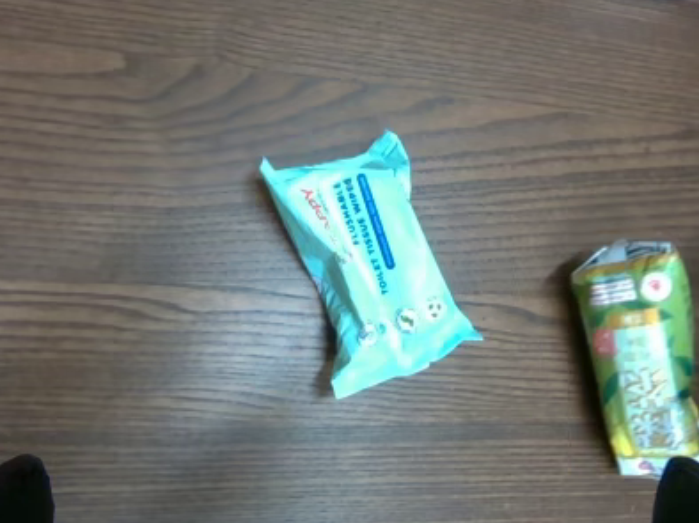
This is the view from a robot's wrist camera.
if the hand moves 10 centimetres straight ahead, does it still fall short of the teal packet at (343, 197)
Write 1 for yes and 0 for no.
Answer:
1
